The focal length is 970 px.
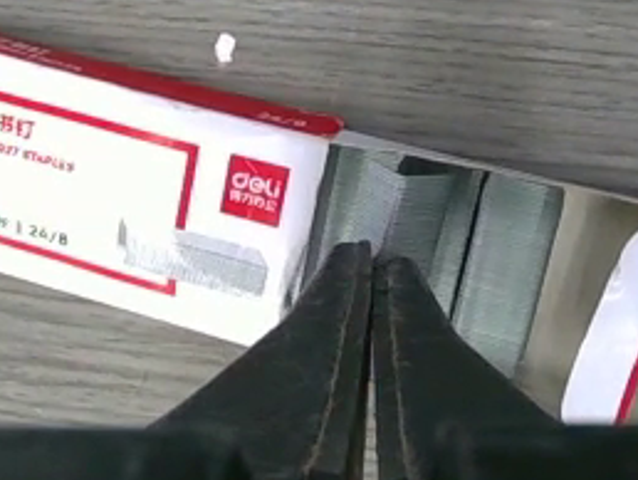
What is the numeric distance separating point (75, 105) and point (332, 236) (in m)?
0.05

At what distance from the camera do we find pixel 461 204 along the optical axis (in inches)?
6.01

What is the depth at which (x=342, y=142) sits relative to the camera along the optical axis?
15.2 centimetres

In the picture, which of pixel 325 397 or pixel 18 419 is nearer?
pixel 325 397

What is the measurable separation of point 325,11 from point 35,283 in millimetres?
76

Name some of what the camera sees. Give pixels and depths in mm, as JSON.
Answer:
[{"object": "red-and-white staple box", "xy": [112, 191], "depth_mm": 160}]

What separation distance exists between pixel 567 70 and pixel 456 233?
3.1 centimetres

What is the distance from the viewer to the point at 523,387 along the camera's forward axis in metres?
0.15

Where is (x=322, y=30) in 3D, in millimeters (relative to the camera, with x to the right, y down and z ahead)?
(1, -34, 155)

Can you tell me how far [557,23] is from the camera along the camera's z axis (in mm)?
144

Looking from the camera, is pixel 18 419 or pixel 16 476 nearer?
pixel 16 476

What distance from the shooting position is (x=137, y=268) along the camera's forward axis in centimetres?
16.3

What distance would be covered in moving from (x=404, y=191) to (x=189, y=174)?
0.03m

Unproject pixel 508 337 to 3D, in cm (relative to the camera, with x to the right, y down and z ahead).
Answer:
(3.1, 1.5, 15.5)

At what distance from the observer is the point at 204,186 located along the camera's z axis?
155mm

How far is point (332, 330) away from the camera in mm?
110

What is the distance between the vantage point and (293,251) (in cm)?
15.5

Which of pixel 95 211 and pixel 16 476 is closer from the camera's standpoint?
pixel 16 476
